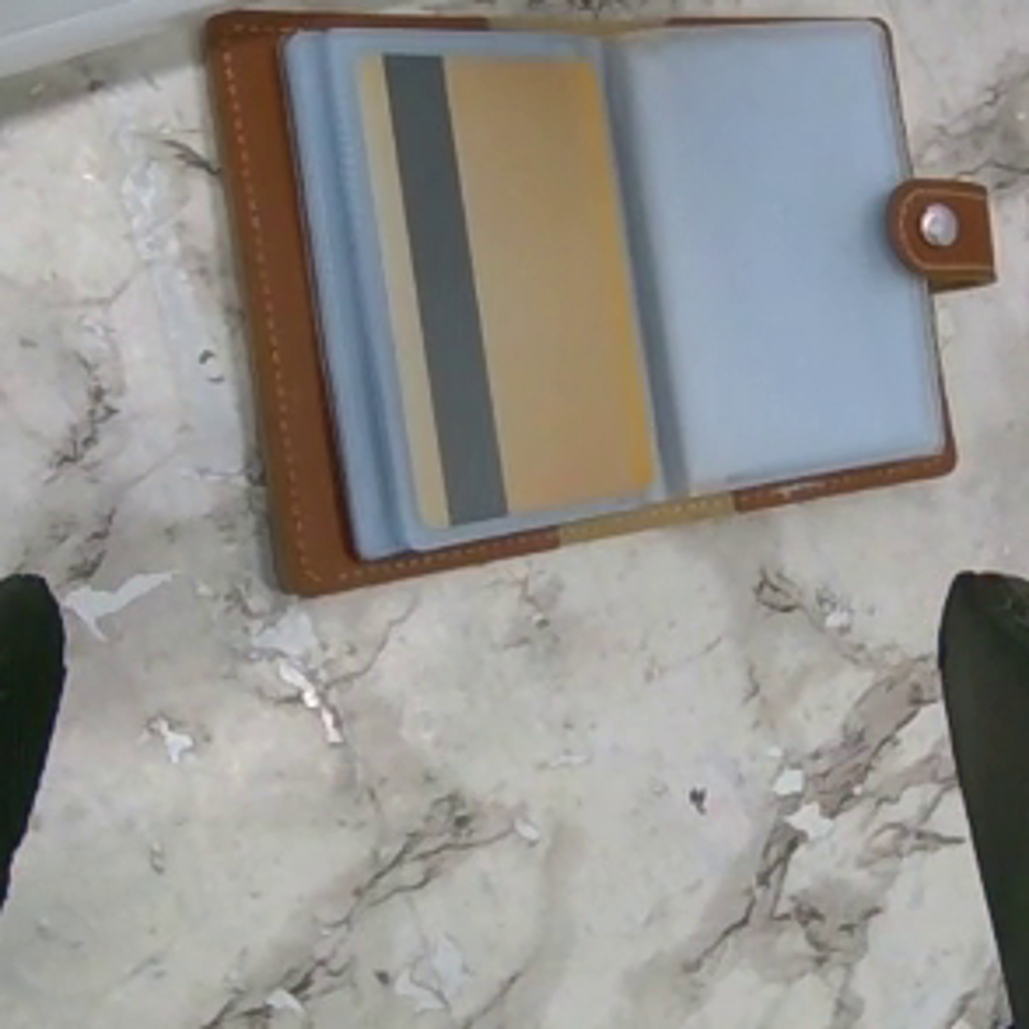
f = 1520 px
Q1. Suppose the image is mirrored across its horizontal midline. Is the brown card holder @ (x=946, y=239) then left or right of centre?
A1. Right

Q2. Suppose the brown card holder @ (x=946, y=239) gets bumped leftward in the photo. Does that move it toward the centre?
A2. Yes

